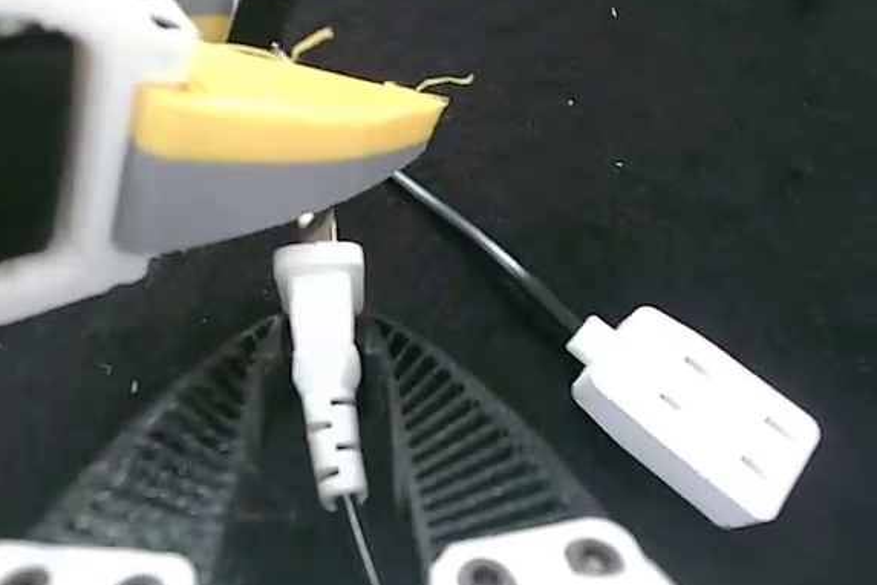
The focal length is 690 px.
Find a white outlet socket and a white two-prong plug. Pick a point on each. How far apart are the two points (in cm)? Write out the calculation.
White outlet socket: at (695, 412), depth ≈ 15.8 cm
White two-prong plug: at (323, 345), depth ≈ 11.5 cm
Gap in the image plane ≈ 8.4 cm
Depth gap = 15.8 - 11.5 = 4.3 cm
Straight-line distance = √(gap in the image plane² + depth gap²) = √(8.4² + 4.3²) = 9.4 cm
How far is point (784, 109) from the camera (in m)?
0.220
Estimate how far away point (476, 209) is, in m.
0.204
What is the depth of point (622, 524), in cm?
16.7
